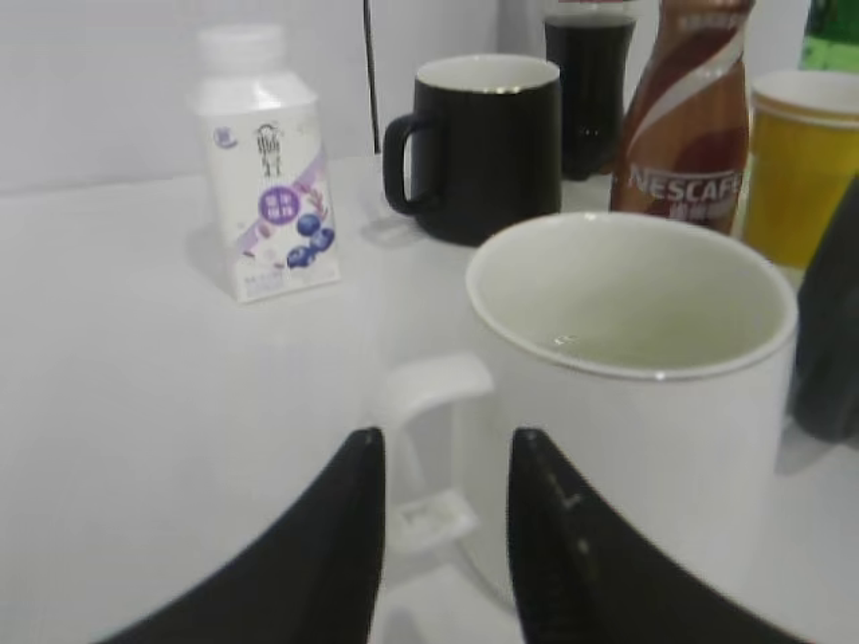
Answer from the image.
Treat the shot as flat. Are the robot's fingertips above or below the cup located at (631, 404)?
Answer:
below
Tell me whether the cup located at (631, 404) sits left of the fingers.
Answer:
no
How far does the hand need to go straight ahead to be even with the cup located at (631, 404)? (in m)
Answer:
approx. 0.024 meters
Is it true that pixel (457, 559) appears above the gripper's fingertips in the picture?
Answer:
no
